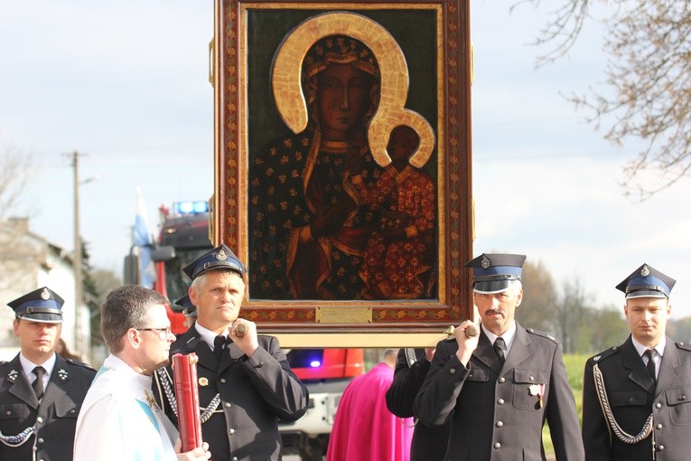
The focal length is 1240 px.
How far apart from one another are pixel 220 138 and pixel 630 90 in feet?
17.8

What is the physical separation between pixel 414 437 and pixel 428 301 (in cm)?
82

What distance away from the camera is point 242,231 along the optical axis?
24.0 feet

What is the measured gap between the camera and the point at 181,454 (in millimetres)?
4840

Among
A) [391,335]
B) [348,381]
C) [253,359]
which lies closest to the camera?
[253,359]

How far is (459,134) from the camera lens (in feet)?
24.3

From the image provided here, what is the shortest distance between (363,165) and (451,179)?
54cm

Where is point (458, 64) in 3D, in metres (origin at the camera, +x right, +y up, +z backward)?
(0.67, 0.99, -7.41)

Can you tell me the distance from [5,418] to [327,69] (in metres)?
2.84

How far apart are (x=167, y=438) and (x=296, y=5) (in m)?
3.44

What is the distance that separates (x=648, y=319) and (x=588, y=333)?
63.0m

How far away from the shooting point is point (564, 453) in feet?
20.5

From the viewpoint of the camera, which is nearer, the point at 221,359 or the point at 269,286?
the point at 221,359

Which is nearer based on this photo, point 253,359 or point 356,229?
point 253,359

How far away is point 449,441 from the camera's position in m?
6.45

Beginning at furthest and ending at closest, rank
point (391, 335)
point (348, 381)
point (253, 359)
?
point (348, 381), point (391, 335), point (253, 359)

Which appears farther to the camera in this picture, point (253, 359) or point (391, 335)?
point (391, 335)

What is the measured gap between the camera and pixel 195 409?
16.2 feet

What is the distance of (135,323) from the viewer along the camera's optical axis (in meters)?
4.83

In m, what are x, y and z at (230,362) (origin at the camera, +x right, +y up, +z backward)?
(-0.57, -0.66, -6.19)

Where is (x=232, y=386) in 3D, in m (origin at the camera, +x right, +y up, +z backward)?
(-0.56, -0.78, -6.19)

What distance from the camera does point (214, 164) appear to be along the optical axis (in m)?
7.32

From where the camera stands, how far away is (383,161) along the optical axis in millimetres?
7504
